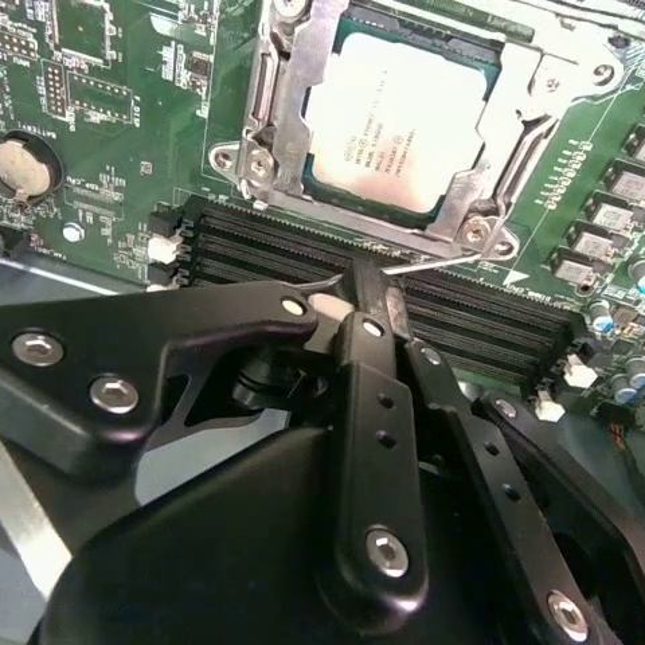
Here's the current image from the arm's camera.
[request] Which direction should a lid resting on the cpu @ (x=399, y=124) be shifted in the image to cover the coin battery @ (x=26, y=164) instead, left or right?
a) left
b) right
[reply] a)
[request] Reading across the image the way English is read, which one comes earlier, the cpu @ (x=399, y=124) or the coin battery @ (x=26, y=164)?
a) the coin battery
b) the cpu
[reply] a)
